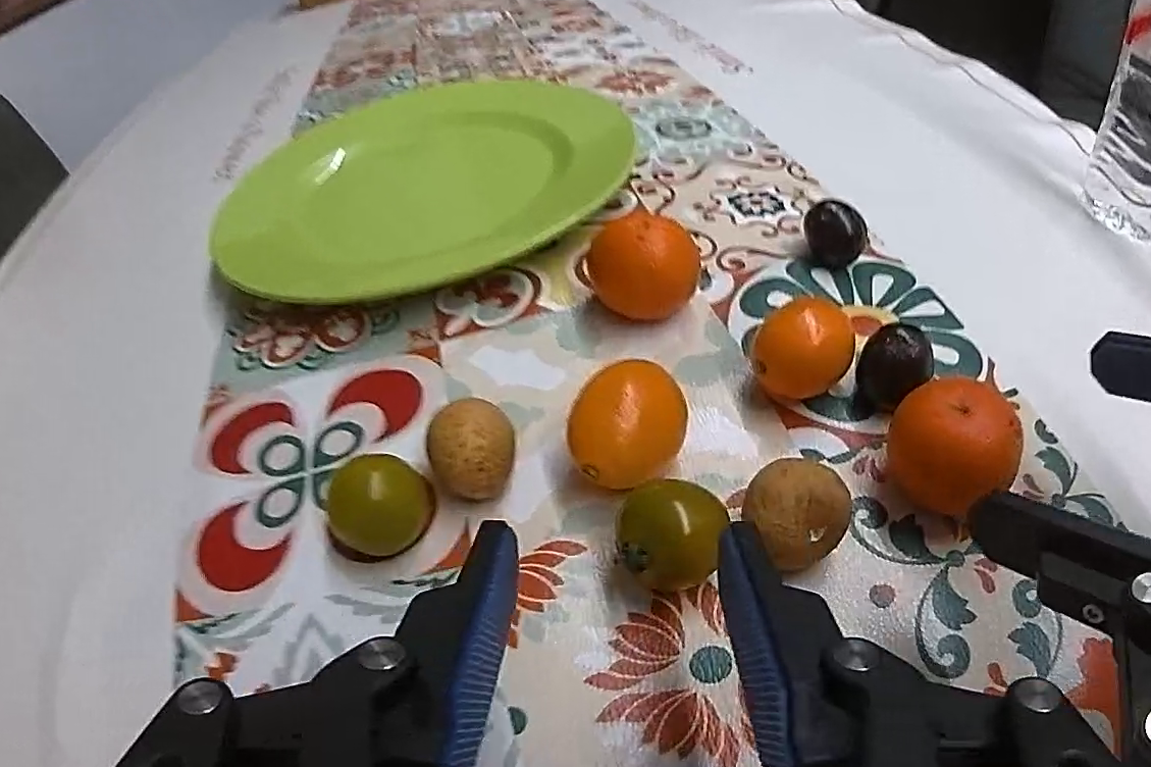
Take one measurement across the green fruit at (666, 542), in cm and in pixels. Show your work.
Real size ≈ 2.8 cm
Edges: (654, 589), (683, 480)
Apparent size = √((683 - 654)² + (589 - 480)²) = 113 px
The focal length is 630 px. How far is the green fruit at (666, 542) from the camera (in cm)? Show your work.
Depth = focal length · real size / apparent size = 630 · 2.8 / 113 = 15.6 cm
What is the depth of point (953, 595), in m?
0.14
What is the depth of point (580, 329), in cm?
22.5
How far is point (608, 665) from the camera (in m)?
0.14
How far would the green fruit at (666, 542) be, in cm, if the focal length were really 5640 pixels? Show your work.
Depth = focal length · real size / apparent size = 5640 · 2.8 / 113 = 139.8 cm
